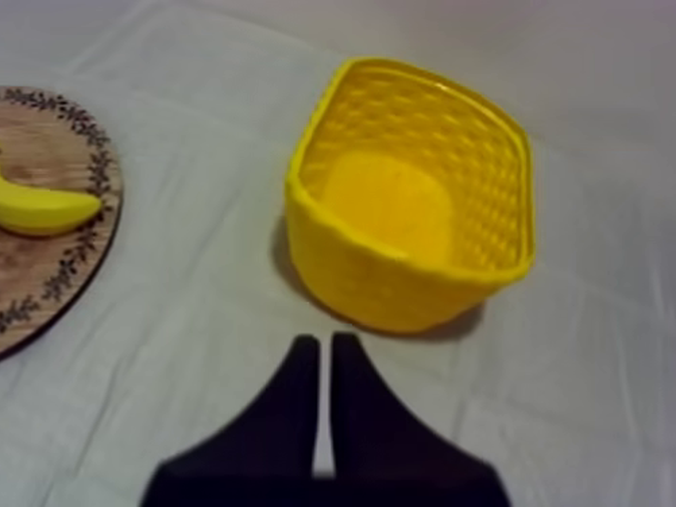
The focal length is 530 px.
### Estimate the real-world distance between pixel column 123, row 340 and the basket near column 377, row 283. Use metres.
That's roughly 0.180 meters.

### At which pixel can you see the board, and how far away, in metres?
column 53, row 263, 0.349 meters

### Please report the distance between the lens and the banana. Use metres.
Approximately 0.337 meters.

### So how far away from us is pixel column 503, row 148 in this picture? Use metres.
Its depth is about 0.449 meters.

